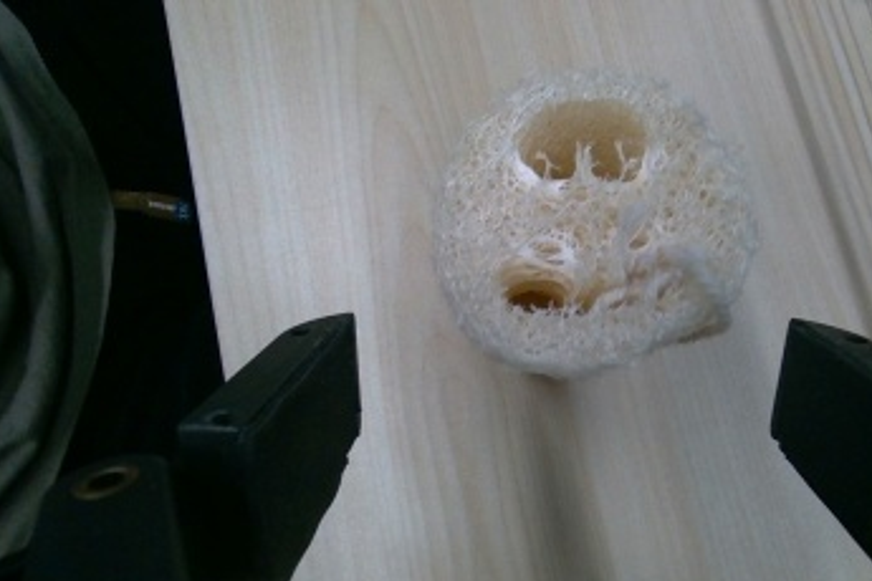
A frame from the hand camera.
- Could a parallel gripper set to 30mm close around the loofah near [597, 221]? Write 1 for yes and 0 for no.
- 0
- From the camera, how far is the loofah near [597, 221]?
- 102mm
